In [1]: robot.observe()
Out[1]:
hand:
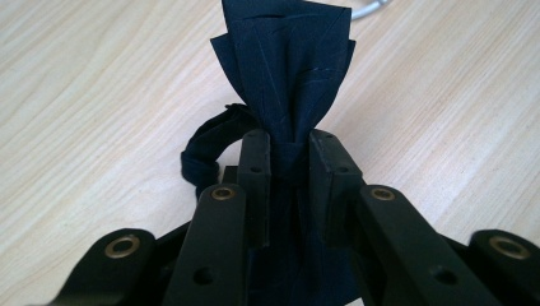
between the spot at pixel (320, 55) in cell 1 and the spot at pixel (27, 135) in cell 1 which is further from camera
spot at pixel (27, 135) in cell 1
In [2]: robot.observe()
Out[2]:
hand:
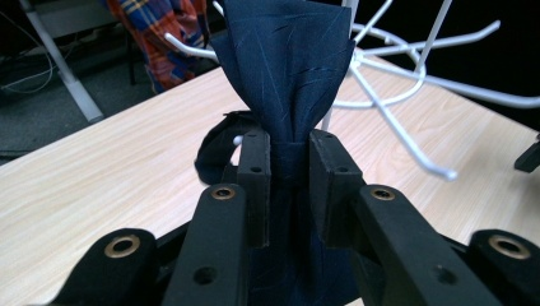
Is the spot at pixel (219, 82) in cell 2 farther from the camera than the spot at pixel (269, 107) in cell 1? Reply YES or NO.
YES.
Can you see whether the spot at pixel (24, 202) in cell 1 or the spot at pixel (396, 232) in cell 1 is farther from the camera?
spot at pixel (24, 202) in cell 1
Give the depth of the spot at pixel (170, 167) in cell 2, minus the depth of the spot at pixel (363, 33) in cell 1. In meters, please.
0.166
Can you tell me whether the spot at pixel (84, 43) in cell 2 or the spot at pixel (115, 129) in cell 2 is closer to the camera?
spot at pixel (115, 129) in cell 2
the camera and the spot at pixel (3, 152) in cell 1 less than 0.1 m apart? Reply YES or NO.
NO.
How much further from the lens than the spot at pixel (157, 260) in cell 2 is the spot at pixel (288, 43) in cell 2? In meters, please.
0.038
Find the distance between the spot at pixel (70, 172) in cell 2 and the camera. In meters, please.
0.351
